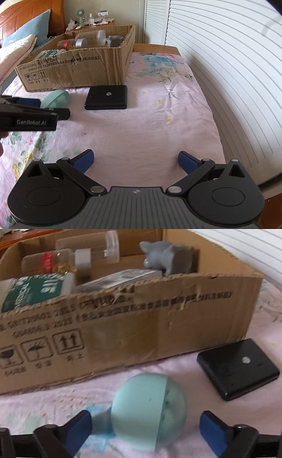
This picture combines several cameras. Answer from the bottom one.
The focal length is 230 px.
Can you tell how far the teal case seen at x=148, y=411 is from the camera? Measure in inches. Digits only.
5.4
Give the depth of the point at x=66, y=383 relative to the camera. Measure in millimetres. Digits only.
180
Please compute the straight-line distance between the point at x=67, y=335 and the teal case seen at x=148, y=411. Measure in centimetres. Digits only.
7.4
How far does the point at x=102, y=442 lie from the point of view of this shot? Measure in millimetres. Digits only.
143
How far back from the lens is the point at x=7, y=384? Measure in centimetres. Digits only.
15.9
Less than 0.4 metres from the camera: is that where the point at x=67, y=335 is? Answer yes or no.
Yes
